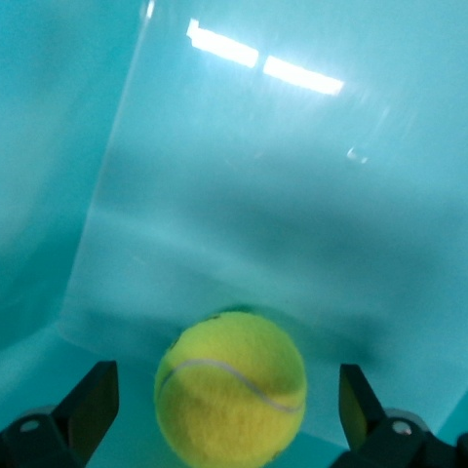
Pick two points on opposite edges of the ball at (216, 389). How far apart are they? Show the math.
Actual span ≈ 6.6 cm
Edges: (155, 389), (306, 389)
Span in the image = 306 − 155 = 151 px
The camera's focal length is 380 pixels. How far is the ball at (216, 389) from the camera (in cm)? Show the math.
Distance = focal length × actual span / span in the image = 380 × 6.6 / 151 = 16.6 cm
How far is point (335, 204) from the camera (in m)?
0.179
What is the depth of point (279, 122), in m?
0.170
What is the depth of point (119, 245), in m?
0.189
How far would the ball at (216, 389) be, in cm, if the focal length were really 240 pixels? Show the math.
Distance = focal length × actual span / span in the image = 240 × 6.6 / 151 = 10.5 cm
